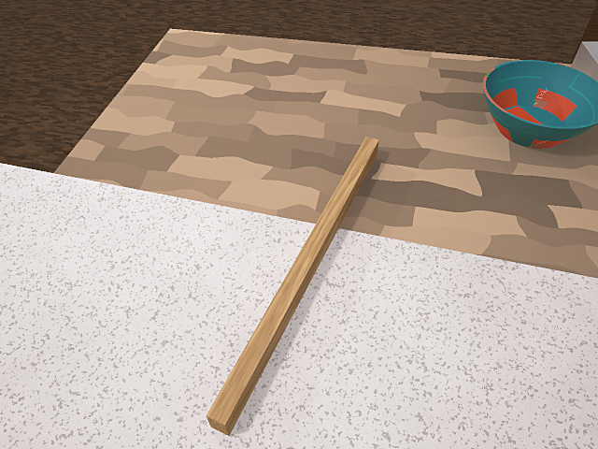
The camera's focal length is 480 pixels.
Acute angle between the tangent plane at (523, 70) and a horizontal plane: 64 degrees
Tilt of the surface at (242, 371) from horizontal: 0 degrees
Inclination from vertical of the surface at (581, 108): 32 degrees
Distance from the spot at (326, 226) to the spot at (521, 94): 24.1 cm
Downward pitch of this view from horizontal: 49 degrees
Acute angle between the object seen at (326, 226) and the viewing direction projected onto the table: 26 degrees
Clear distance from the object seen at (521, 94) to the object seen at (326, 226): 9.4 cm
